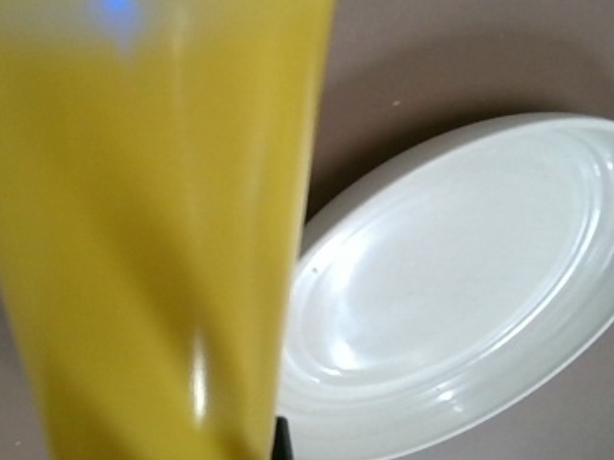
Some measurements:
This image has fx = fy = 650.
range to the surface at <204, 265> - 149 mm
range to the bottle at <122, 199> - 132 mm
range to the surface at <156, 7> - 137 mm
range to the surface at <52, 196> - 127 mm
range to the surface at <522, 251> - 295 mm
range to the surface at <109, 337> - 131 mm
